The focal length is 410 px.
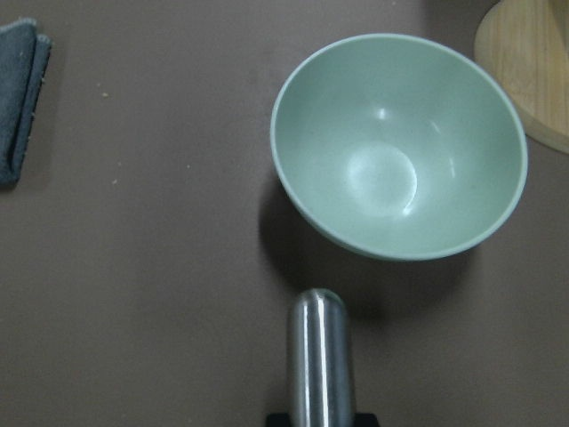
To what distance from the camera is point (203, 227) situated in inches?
9.31

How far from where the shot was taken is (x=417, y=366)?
0.709ft

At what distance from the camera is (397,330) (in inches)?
8.75

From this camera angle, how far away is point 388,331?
22.2 cm

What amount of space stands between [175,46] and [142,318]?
0.178m

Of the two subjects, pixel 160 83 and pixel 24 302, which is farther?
pixel 160 83

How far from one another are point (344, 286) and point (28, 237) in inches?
7.09

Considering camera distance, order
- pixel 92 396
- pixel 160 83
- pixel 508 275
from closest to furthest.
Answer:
1. pixel 92 396
2. pixel 508 275
3. pixel 160 83

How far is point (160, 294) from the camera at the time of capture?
0.223 m

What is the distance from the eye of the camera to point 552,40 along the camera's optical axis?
305 millimetres

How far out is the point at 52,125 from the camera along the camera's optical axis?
0.839 feet

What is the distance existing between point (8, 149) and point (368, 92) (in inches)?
8.77

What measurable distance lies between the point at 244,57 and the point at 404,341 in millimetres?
204

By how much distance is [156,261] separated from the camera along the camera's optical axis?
0.229 metres

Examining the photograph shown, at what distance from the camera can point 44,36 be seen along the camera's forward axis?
0.277 m

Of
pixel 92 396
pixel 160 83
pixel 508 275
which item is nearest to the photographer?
pixel 92 396

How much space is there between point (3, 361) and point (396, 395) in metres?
0.202

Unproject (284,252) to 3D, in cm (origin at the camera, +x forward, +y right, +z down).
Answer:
(23.4, 0.0, 2.3)

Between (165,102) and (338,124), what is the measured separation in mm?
110

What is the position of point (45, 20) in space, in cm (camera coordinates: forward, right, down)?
(28.4, -16.7, -13.3)

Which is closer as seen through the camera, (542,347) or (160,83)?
(542,347)

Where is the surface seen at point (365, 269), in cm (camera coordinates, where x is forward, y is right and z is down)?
(23.4, 4.6, 3.3)
